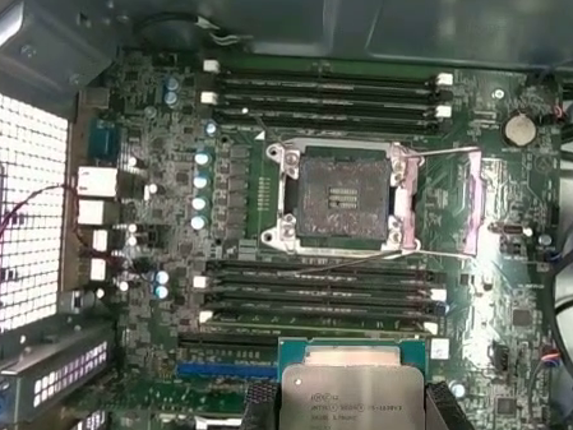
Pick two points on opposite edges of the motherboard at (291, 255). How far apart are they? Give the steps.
Real size ~ 28.2 cm
Opposite edges: (112, 250), (546, 263)
Apparent size = sqrt((546 - 112)**2 + (263 - 250)**2) = 434 px
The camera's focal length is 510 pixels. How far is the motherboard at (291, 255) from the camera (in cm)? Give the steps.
Distance = focal length * real size / apparent size = 510 * 28.2 / 434 = 33.1 cm
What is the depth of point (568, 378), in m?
0.340
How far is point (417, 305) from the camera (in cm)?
32.4
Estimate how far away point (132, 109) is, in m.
0.329
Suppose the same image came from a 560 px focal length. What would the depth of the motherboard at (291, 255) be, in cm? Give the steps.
Distance = focal length * real size / apparent size = 560 * 28.2 / 434 = 36.4 cm
